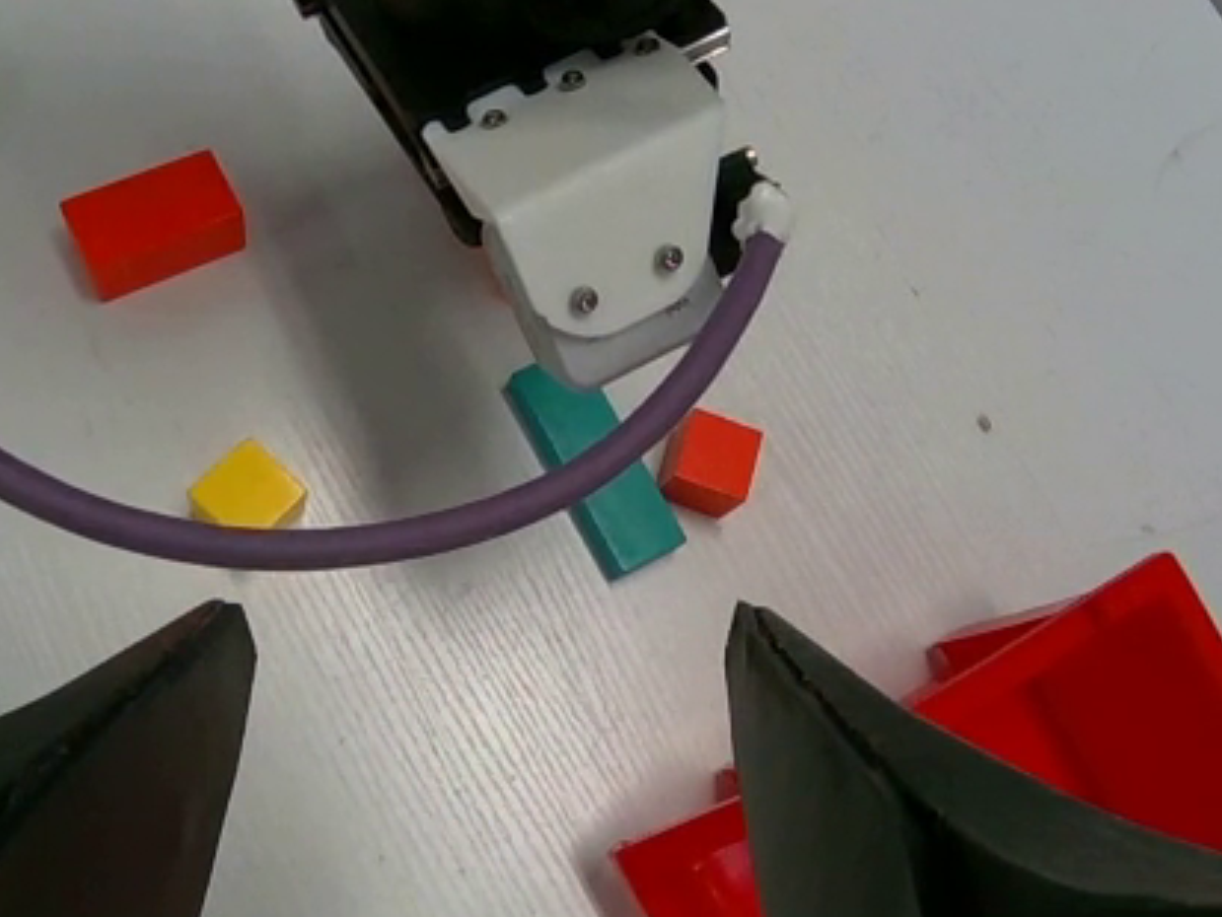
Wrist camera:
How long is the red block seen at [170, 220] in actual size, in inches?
2

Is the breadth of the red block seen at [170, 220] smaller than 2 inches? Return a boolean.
True

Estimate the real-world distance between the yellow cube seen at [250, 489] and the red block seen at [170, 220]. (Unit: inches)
4

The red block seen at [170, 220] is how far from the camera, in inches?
14

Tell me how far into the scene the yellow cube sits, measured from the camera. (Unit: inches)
13

